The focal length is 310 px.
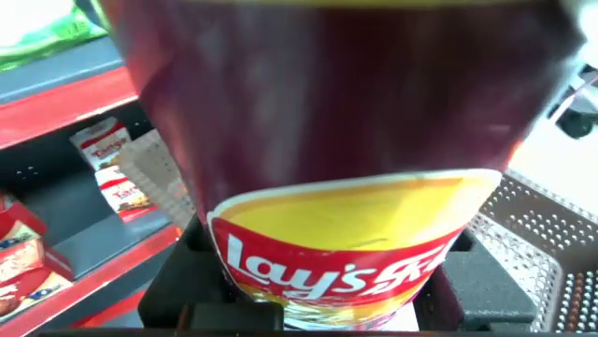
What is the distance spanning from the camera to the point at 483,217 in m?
0.495

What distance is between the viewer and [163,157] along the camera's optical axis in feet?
1.353

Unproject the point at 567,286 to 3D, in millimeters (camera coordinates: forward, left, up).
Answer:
(441, -392, -173)

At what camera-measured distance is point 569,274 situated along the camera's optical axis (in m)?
0.449

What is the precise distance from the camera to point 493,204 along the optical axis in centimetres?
48.6

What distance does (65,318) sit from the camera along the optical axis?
2.083ft

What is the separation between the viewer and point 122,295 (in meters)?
0.715

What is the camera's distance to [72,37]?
362 mm

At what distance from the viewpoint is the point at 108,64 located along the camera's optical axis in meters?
0.352

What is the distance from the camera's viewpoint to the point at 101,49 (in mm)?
366

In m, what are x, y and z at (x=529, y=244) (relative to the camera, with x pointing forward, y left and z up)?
(0.474, -0.362, -0.120)
